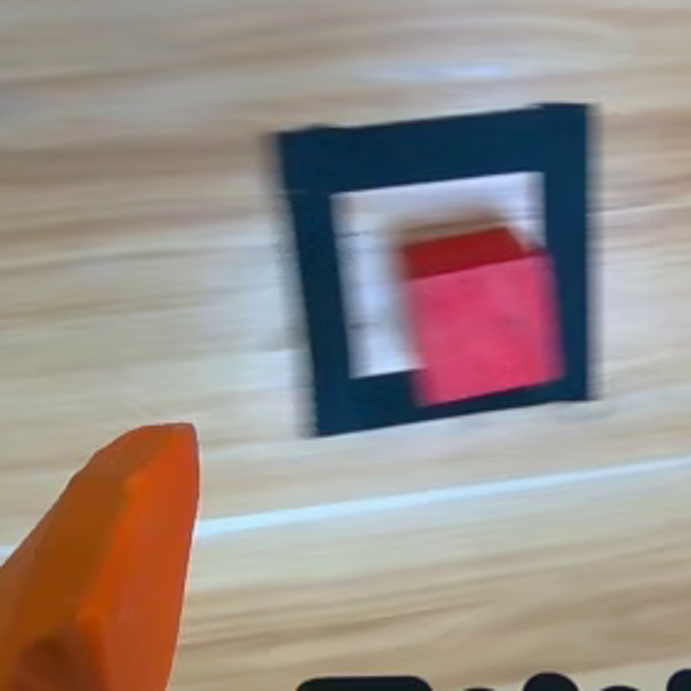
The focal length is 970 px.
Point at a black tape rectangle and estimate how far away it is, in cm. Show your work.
Pixel: (313, 281)
Edges: (298, 285), (591, 245)
Size in the image = √((591 − 298)² + (285 − 245)²) = 296 px
True size ≈ 9.7 cm
Distance from the camera = focal length × true size / size in the image = 970 × 9.7 / 296 = 31.8 cm
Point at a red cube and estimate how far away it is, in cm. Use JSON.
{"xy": [480, 318], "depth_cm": 29.0}
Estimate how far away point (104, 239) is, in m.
0.300
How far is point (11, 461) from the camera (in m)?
0.324
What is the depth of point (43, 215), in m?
0.295
